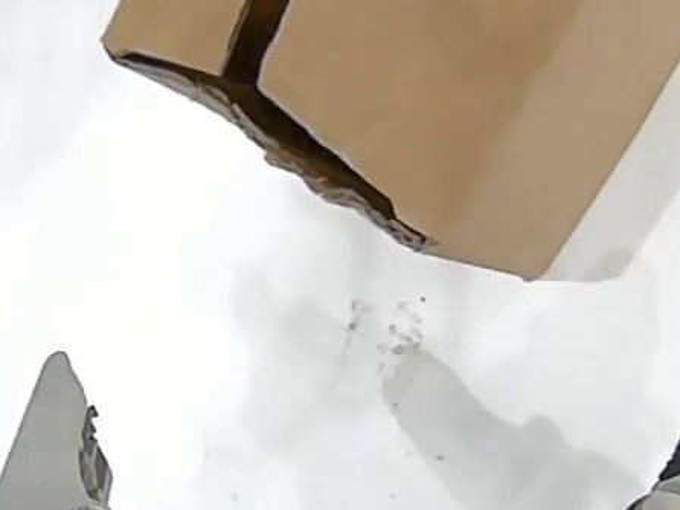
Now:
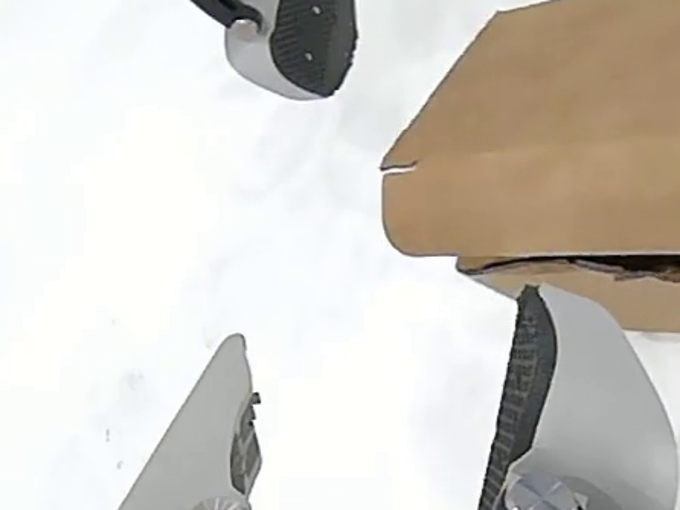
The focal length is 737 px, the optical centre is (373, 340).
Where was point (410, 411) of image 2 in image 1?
[218, 299]
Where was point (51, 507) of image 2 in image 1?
out of view
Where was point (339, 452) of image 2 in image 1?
[133, 357]
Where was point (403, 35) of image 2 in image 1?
out of view
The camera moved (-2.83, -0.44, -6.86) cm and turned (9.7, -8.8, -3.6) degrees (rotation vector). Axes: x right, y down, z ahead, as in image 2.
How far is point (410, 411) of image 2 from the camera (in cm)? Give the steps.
Same point in image 1: (218, 299)
Lens distortion: small
With the camera's turn undone = (218, 299) rotated by (-9.7, 8.8, 3.6) degrees = (332, 418)
Parallax in x = 332 - 410 = -78 px
Pixels from centre = 332 - 373 = -41 px
Depth = (focal length * move right - pixels from centre * move ahead) / parallax = (737 * (-2.83) - (-41) * (-6.86)) / (-78) = (-2085.71 - 281.26) / (-78) = -2366.97 / (-78) = 30.3 cm
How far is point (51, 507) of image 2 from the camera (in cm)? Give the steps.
Same point in image 1: out of view, so can't triangulate
Depth ~ 44.3 cm
